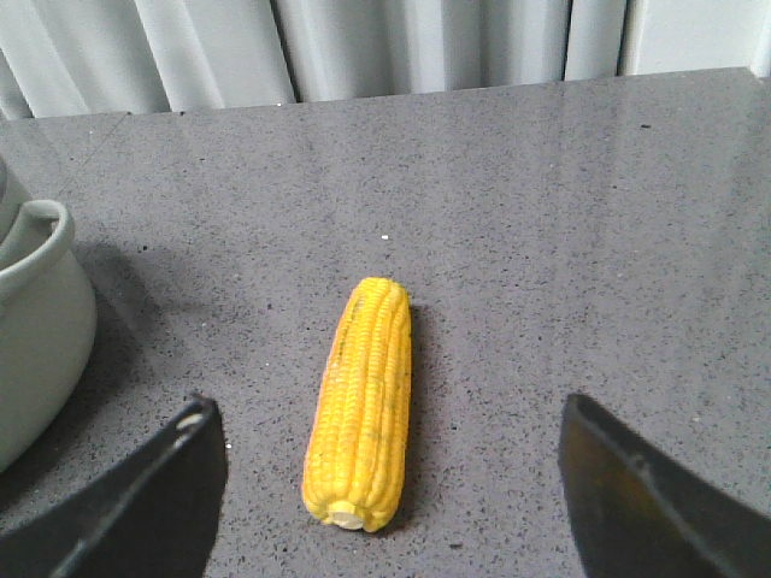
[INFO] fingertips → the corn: 188 millimetres.
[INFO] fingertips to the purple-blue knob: Not in view.
